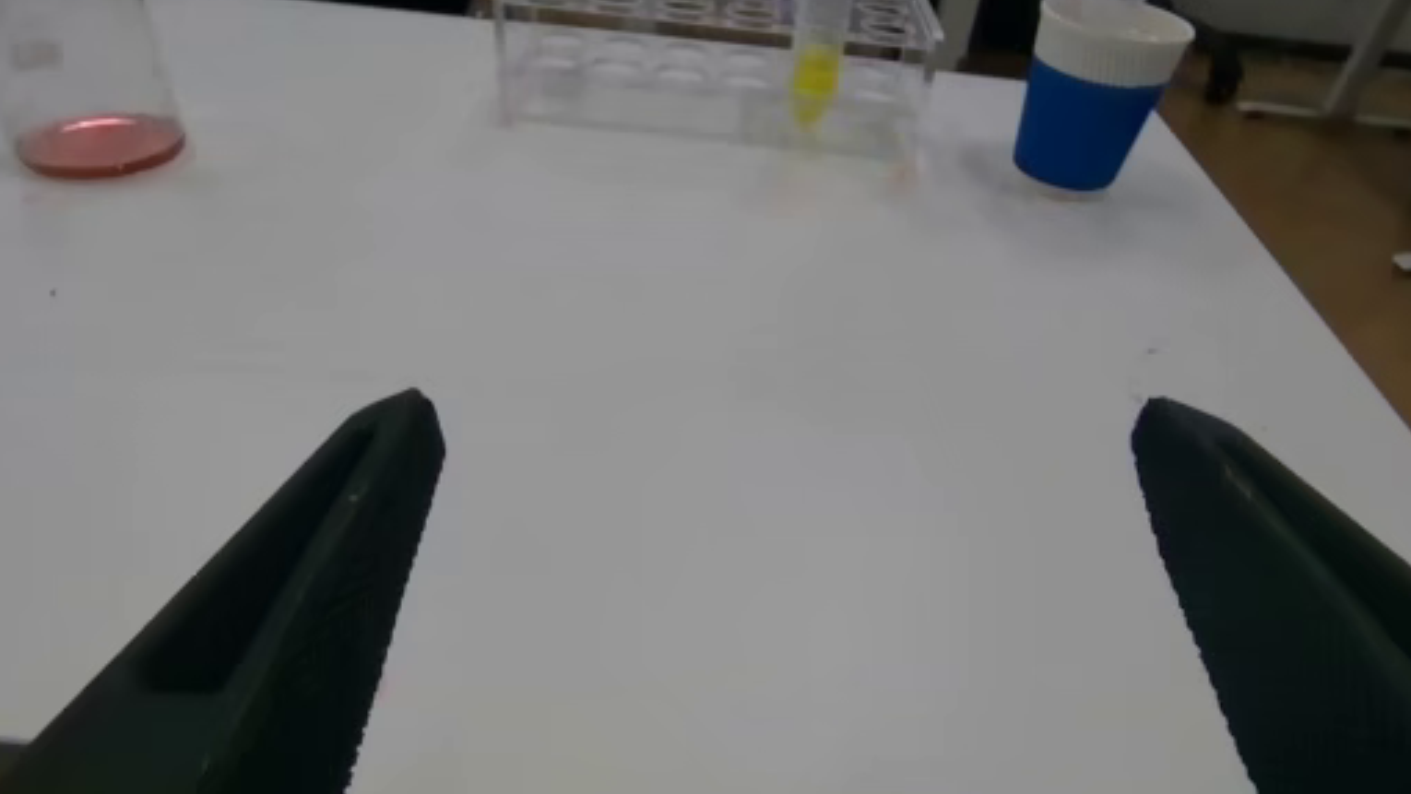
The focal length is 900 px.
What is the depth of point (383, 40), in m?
0.594
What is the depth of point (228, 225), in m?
0.409
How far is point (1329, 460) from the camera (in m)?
0.355
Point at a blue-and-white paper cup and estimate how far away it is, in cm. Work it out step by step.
Pixel: (1110, 40)
Endpoints: (1030, 82), (1155, 105)
Size in pixels = sqrt((1155 - 1030)^2 + (105 - 82)^2) = 127 px
True size ≈ 6.5 cm
Distance from the camera = focal length * true size / size in pixels = 900 * 6.5 / 127 = 46.1 cm
